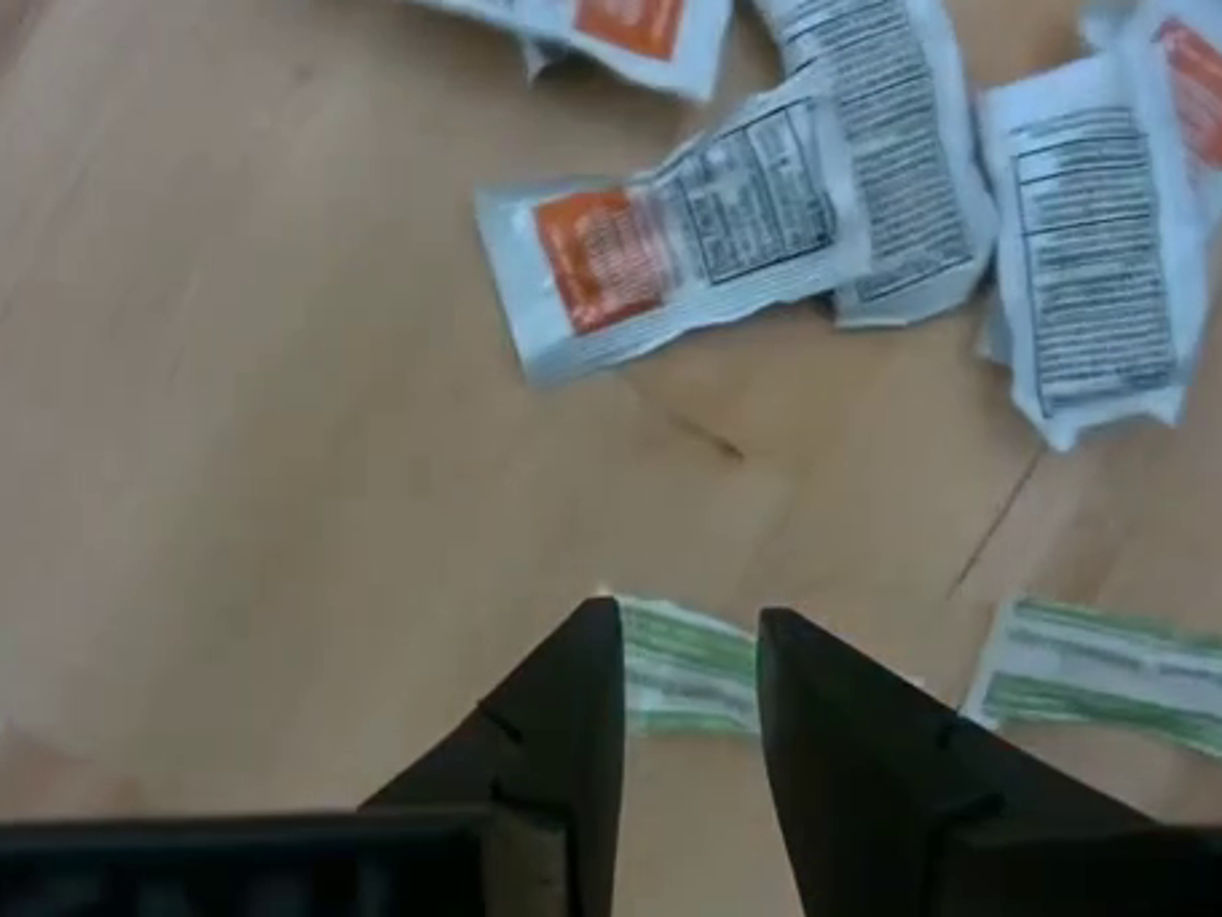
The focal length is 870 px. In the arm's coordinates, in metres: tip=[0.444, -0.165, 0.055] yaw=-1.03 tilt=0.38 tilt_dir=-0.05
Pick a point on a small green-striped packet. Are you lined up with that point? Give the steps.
Small green-striped packet: at (684, 666)
Going straight down, the gripper lands at: (636, 595)
Gap right in the image ≈ 0.009 m
Gap up in the image ≈ -0.012 m
Image right, in the arm's axes = (cos(yaw), sin(yaw)) = (cos(-1.03), sin(-1.03)) = (0.515, -0.857)
Image up, in the arm's axes = (-sin(yaw), cos(yaw)) = (0.857, 0.515)
Move = gap right × image right + gap up × image up = 0.009 × (0.515, -0.857) + (-0.012) × (0.857, 0.515) = (-0.006, -0.014) m
Target = tip + move = (0.444, -0.165) + (-0.006, -0.014) = (0.438, -0.179) m
Distance to move = √((-0.006)² + (-0.014)²) = 0.015 m
Lined up (within 0.02 m)? 0.015 < 0.02, so yes
